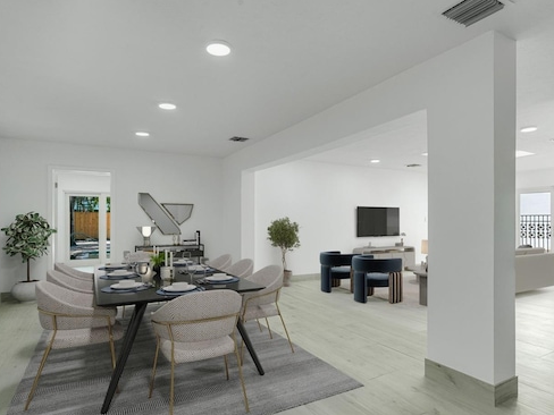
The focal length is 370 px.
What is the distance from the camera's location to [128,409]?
2474 mm

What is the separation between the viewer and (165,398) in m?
2.62

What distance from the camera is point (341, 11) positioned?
233cm

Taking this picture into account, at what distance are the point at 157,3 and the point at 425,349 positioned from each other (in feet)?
11.9

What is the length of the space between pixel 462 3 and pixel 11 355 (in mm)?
4649

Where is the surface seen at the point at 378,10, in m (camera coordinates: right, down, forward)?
(0.63, -1.22, 2.31)

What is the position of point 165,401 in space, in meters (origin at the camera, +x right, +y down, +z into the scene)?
(-0.78, 1.36, 2.57)

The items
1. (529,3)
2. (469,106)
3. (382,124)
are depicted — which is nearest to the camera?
(529,3)

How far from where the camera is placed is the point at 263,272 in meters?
3.82

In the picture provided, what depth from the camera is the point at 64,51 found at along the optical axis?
9.71 feet

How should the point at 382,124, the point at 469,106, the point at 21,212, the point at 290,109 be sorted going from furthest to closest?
the point at 21,212 → the point at 290,109 → the point at 382,124 → the point at 469,106

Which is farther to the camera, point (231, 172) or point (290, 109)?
point (231, 172)

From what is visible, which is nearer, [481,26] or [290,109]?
[481,26]

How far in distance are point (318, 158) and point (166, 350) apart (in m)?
5.94

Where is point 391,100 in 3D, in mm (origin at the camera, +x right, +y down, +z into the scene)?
(1041, -973, 3354)

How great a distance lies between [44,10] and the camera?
240cm

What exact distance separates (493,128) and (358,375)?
2.13 m

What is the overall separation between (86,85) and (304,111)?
2283 mm

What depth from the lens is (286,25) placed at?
98.8 inches

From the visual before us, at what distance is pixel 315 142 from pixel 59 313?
10.4 ft

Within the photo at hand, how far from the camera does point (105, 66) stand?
10.6 ft

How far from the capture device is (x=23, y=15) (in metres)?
2.46

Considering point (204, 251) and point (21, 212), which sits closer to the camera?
point (21, 212)
